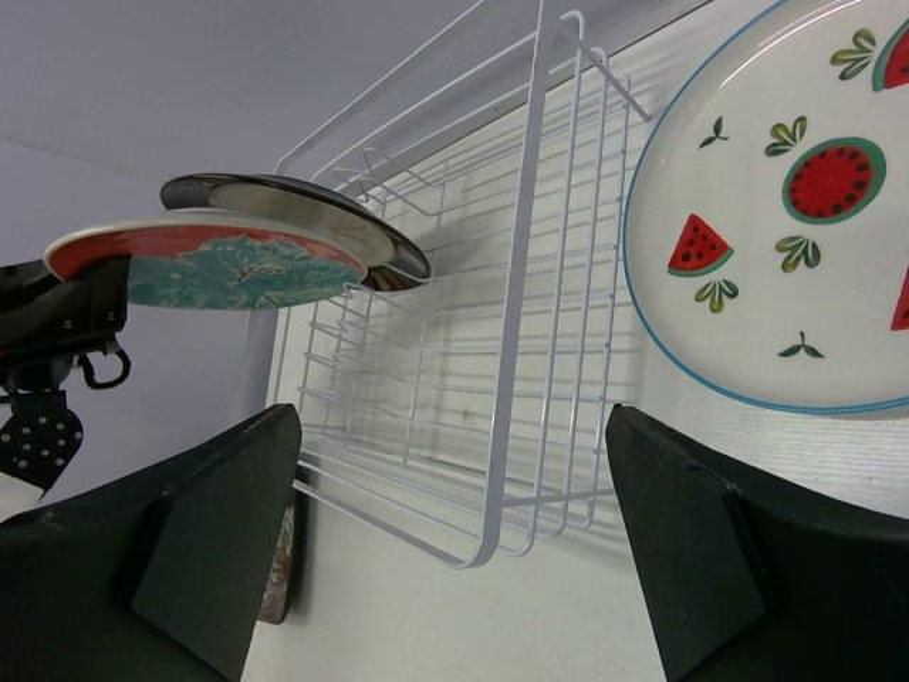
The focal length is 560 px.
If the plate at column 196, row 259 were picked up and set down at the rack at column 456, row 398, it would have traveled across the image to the right.
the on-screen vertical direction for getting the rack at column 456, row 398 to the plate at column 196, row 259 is up
